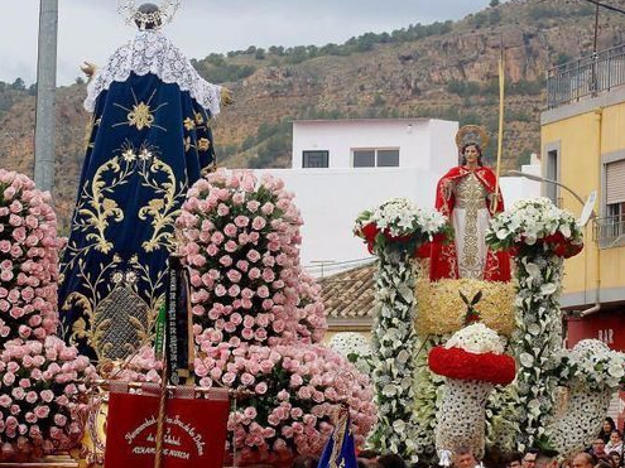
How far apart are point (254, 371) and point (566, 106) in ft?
77.6

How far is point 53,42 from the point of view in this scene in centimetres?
1573

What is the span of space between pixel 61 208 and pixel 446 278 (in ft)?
135

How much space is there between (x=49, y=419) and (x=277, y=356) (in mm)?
1705

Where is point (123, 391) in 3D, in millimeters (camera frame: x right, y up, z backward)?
(-1070, -892, -11876)

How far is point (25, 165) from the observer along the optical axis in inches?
2816

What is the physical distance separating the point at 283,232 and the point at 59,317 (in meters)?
2.27

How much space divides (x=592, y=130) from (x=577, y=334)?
4.16 m

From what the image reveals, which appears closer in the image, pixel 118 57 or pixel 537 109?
pixel 118 57

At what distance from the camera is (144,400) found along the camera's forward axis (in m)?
11.7

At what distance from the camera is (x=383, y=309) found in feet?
65.7

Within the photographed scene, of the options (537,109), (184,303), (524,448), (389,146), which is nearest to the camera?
(184,303)

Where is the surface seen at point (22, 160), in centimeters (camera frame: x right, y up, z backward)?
(-993, 250, -7202)

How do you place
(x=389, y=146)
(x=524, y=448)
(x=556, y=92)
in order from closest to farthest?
(x=524, y=448), (x=556, y=92), (x=389, y=146)

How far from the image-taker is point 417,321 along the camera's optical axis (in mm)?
20209

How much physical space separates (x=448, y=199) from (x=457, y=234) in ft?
1.16

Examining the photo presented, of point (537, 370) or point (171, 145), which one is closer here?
point (171, 145)

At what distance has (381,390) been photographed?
65.1 ft

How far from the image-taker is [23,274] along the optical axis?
49.6 ft

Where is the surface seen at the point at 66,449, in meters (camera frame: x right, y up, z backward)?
(-1.77, -1.55, -15.12)

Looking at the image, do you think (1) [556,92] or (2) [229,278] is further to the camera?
(1) [556,92]

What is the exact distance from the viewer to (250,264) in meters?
14.9

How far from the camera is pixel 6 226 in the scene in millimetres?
15196
